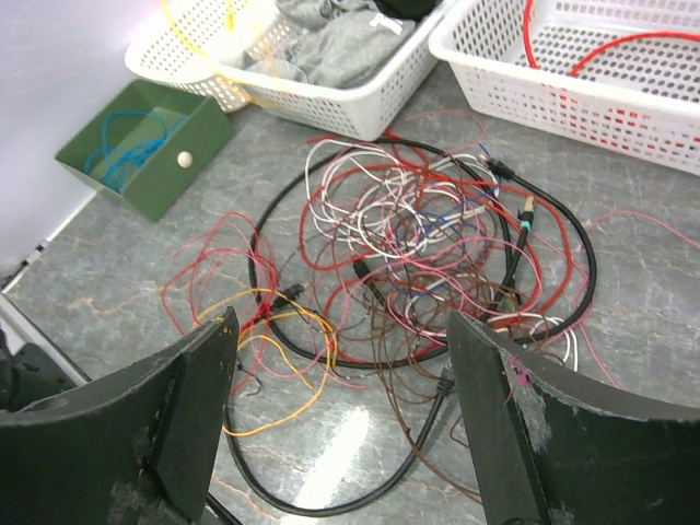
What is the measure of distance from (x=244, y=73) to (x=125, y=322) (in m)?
0.33

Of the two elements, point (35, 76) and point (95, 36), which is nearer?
point (35, 76)

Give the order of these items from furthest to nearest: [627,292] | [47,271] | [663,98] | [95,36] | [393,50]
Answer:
[95,36]
[47,271]
[393,50]
[627,292]
[663,98]

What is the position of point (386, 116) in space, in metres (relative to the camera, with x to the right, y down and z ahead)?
(0.046, -0.177, 0.515)

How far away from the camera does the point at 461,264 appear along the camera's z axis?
428mm

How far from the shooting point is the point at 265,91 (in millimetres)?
529

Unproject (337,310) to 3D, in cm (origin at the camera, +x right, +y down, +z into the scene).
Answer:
(-1.1, 4.8, 44.3)

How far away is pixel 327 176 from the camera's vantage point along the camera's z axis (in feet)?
1.77

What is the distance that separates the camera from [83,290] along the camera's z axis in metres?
0.55

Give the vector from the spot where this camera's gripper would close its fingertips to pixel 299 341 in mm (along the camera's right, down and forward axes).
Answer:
(-48, 59, 288)

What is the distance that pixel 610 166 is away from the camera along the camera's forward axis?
44.4cm

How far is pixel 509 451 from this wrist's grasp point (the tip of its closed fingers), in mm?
70

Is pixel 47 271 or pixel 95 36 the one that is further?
pixel 95 36

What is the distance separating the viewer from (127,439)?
74 mm

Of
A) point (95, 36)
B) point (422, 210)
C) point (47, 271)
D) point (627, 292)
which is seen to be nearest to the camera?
point (627, 292)

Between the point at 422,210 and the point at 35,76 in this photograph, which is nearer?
the point at 422,210

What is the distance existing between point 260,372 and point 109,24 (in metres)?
0.59

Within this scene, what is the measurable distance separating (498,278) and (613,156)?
0.19 metres

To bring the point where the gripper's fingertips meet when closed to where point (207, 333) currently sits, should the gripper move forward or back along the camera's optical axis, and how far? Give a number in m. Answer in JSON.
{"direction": "back", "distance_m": 0.026}

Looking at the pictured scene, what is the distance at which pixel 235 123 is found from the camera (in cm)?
64.4

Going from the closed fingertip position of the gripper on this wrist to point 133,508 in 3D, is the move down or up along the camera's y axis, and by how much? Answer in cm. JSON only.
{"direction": "down", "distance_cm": 2.4}

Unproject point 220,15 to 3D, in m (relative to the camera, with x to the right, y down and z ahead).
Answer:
(-0.232, -0.450, 0.771)

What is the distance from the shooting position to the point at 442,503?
1.100 feet

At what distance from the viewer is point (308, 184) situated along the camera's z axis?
54.1 cm

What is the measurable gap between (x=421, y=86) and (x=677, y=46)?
0.961 ft

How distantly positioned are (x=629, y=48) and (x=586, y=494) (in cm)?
60.5

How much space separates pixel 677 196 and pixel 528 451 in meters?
0.44
